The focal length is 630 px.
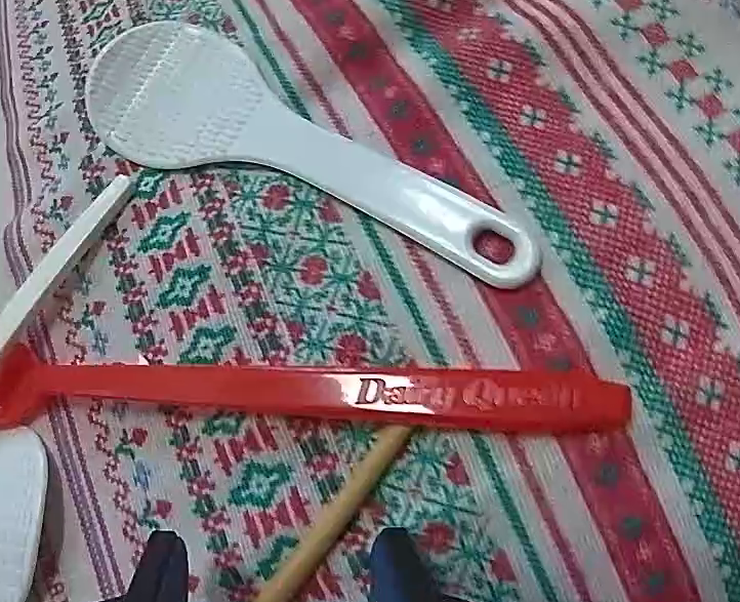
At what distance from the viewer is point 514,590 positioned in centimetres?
11.6

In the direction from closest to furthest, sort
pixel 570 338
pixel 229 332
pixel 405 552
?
pixel 405 552 → pixel 570 338 → pixel 229 332

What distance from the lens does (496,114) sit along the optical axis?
14.8 centimetres

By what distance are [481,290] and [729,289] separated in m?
0.056

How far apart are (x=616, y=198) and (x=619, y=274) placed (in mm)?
18

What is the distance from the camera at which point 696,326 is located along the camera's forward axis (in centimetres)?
12.2

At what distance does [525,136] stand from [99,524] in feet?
0.467

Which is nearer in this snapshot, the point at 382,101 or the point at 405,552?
the point at 405,552

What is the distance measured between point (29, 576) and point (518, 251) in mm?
145

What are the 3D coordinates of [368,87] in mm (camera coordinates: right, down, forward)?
(1, -55, 158)

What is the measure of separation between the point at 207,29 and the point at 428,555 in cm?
15.6

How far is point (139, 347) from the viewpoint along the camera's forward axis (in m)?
0.154

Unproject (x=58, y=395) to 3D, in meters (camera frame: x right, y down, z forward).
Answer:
(-0.084, 0.024, 0.155)

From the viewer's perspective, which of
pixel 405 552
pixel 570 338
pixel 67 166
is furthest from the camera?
pixel 67 166

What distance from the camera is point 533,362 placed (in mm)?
128

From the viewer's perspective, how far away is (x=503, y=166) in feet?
0.469

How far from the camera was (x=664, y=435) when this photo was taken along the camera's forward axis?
117mm

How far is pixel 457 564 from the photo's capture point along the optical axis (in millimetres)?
120

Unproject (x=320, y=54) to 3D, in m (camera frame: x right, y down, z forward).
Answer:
(-0.012, -0.067, 0.163)

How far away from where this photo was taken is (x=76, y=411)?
0.154 meters

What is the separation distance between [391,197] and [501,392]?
51 mm

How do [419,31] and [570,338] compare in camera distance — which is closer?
[570,338]

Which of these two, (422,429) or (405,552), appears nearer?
(405,552)
